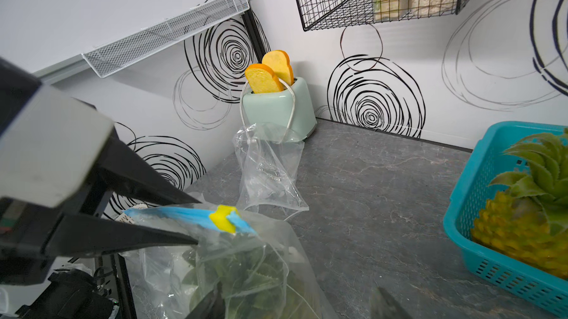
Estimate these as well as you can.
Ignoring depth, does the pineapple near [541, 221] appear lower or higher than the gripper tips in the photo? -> higher
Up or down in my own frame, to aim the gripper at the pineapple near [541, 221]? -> down
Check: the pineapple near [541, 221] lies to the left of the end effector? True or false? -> false
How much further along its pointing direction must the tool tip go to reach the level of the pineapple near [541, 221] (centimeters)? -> 11.5
